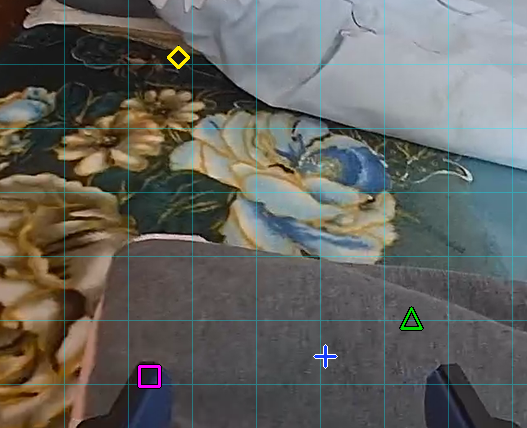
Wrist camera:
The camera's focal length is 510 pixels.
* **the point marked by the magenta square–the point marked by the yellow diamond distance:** 48.7 cm
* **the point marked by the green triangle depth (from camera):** 17.5 cm
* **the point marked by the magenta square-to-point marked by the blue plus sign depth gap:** 6.1 cm
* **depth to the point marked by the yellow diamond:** 53.8 cm
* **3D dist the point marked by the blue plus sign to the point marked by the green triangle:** 3.6 cm
